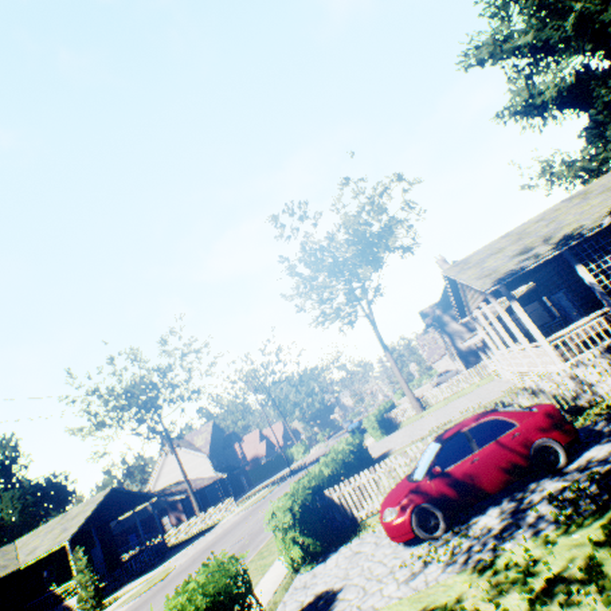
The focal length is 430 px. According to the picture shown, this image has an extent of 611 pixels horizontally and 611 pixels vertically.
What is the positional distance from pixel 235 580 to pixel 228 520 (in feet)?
104

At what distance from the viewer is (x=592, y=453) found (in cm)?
1016

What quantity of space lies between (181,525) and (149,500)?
6.38 metres

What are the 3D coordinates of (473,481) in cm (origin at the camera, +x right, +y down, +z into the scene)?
(364, 380, 1020)

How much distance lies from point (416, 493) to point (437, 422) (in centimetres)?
1916

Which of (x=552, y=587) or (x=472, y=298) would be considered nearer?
(x=552, y=587)

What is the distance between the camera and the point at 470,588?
7.41 m

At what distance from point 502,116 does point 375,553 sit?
56.3 m

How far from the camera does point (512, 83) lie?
47.4 metres

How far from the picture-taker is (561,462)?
33.3 feet

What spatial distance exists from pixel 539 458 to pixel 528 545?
9.56 ft

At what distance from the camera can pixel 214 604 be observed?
312 inches

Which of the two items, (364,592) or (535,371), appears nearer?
(364,592)

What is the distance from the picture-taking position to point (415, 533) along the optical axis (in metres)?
10.9

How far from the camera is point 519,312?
16.2m

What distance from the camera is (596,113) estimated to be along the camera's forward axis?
4831 centimetres

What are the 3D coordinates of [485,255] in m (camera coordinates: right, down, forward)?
(8.02, -2.37, 19.93)

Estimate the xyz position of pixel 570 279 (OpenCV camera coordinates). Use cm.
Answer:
(1220, -134, 2097)

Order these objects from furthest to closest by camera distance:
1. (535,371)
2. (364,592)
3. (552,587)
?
(535,371) > (364,592) > (552,587)

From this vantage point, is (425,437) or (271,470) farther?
(271,470)

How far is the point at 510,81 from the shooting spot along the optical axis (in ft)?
165

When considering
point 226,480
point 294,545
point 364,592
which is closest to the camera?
point 364,592

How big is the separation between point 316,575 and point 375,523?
2.64 metres
